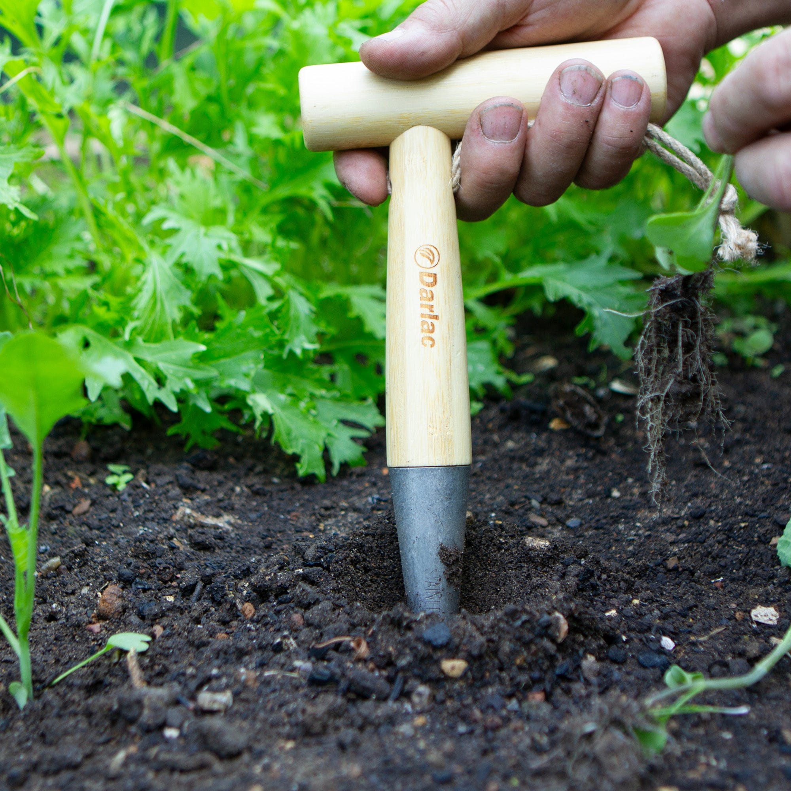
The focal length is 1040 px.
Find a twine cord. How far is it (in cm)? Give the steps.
Pixel: (693, 173)
Opposite edges: (458, 144), (757, 235)
Size in the image = √((757 − 458)² + (235 − 144)²) = 313 px
True size ≈ 11.1 cm
Depth = focal length × true size / size in the image = 1040 × 11.1 / 313 = 36.9 cm
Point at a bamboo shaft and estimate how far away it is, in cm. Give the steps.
Pixel: (425, 309)
Opposite edges: (418, 126), (430, 466)
Size in the image = √((430 − 418)² + (466 − 126)²) = 340 px
True size ≈ 11.8 cm
Depth = focal length × true size / size in the image = 1040 × 11.8 / 340 = 36.1 cm
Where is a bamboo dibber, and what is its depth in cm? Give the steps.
Pixel: (437, 267)
Opposite edges: (409, 603), (457, 61)
Size in the image = √((457 − 409)² + (603 − 61)²) = 544 px
True size ≈ 19.1 cm
Depth = focal length × true size / size in the image = 1040 × 19.1 / 544 = 36.5 cm
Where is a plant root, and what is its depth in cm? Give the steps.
Pixel: (677, 366)
Opposite edges: (655, 502), (686, 274)
Size in the image = √((686 − 655)² + (502 − 274)²) = 230 px
True size ≈ 8.4 cm
Depth = focal length × true size / size in the image = 1040 × 8.4 / 230 = 38.0 cm
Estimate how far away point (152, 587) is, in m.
0.38
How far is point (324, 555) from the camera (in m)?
0.39
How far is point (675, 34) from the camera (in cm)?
42.4
